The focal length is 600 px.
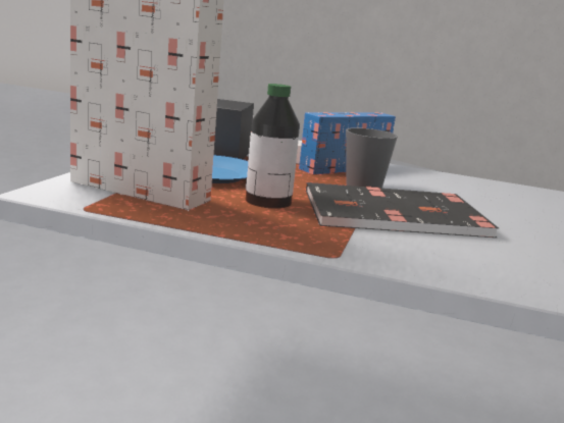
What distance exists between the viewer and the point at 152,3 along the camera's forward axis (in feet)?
2.318

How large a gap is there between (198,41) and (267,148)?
16.0 cm

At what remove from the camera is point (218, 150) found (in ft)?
3.320

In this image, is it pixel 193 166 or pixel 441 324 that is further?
pixel 441 324

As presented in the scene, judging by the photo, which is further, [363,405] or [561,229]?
[363,405]

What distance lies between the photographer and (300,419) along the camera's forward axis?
1.463m

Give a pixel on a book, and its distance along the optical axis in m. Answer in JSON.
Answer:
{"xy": [397, 210], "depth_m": 0.797}

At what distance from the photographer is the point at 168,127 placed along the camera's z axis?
738mm

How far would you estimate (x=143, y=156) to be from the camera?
2.506 ft

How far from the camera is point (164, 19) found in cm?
70.5

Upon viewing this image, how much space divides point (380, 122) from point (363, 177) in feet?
0.602

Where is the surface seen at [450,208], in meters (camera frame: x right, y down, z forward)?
(0.234, -0.004, 0.833)

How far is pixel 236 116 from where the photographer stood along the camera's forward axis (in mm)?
991

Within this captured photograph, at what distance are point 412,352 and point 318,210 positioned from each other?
3.911 ft

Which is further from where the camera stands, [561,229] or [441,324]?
[441,324]

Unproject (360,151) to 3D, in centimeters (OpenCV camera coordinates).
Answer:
(11.7, -9.0, 89.9)

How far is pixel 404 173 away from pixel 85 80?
572 millimetres

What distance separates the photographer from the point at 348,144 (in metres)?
0.915

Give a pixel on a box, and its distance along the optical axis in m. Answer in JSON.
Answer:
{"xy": [330, 138], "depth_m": 0.997}

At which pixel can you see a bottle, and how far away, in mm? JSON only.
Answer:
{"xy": [272, 151], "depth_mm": 774}
